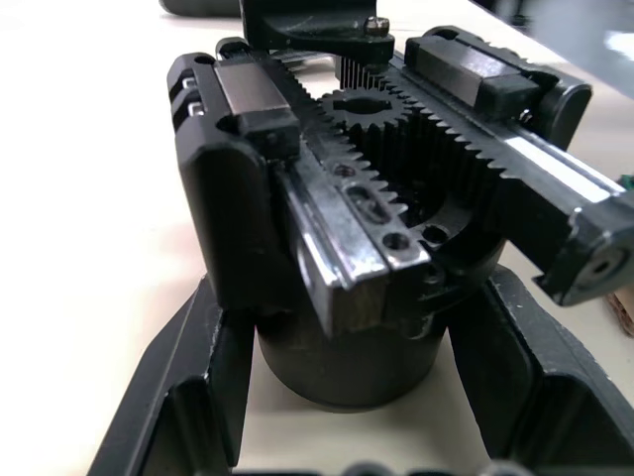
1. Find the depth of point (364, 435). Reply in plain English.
85 millimeters or so.
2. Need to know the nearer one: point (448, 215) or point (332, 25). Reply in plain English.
Point (448, 215) is closest.
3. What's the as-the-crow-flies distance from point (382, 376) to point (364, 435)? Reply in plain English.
The distance is about 18 millimeters.
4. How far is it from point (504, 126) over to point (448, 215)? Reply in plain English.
It's about 17 millimeters.
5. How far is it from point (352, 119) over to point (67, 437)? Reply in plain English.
About 91 millimeters, straight-line.
